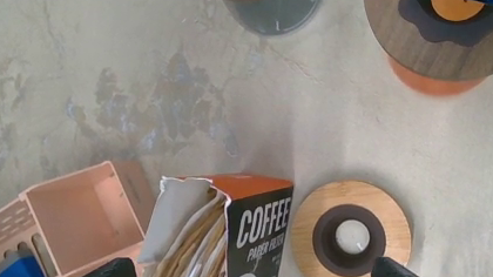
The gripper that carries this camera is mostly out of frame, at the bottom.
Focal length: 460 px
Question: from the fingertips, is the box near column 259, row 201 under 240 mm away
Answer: yep

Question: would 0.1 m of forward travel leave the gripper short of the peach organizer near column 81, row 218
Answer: yep

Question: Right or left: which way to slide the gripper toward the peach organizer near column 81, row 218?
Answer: left

